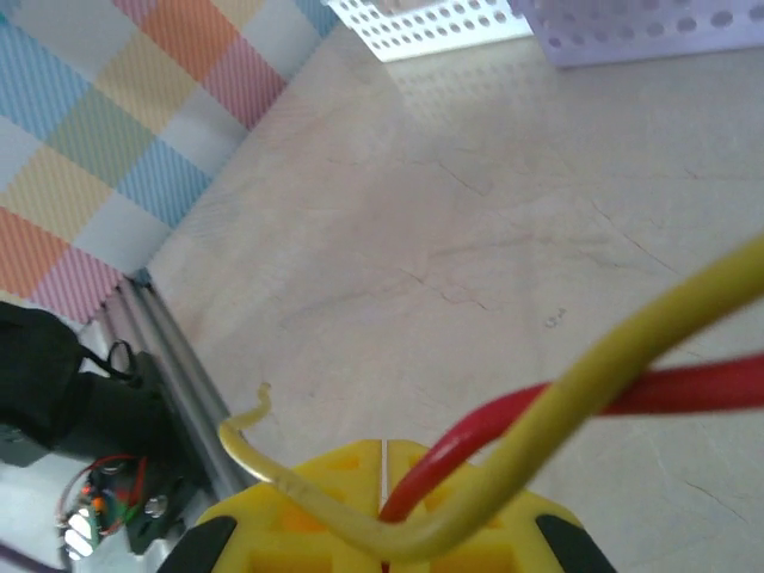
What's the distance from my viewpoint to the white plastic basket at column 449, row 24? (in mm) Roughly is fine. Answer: 372 millimeters
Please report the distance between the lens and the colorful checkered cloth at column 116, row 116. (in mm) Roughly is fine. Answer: 567 millimeters
